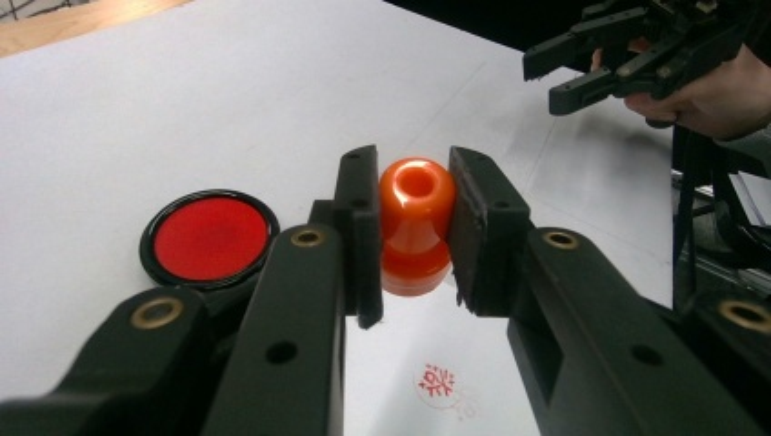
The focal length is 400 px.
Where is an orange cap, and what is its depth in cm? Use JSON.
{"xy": [415, 182], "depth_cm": 10.1}
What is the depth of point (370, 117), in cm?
32.2
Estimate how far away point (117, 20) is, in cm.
40.0
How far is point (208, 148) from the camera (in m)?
0.27
